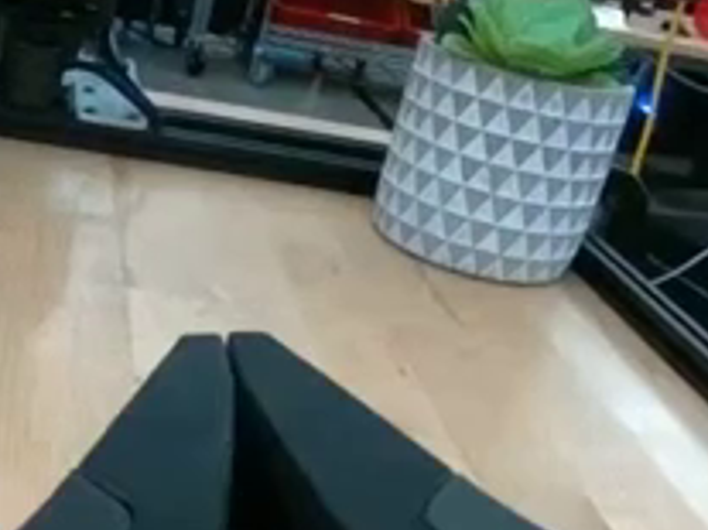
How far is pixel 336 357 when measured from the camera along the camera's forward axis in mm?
538

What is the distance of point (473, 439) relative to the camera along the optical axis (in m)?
0.50

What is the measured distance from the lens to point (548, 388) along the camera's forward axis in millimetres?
571

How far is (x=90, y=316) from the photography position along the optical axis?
0.51 meters

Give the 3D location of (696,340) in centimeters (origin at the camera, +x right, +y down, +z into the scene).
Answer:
(17.7, 3.8, 64.3)

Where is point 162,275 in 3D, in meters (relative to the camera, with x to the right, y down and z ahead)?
(-0.100, 0.005, 0.569)

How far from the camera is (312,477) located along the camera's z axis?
0.08m

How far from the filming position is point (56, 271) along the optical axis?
53.8cm

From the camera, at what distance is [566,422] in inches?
21.27

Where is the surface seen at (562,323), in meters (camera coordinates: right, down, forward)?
(0.111, 0.031, 0.655)

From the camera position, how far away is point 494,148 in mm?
655

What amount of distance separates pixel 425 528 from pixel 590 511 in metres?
0.42

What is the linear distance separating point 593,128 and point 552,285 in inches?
3.95

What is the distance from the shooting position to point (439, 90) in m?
0.66
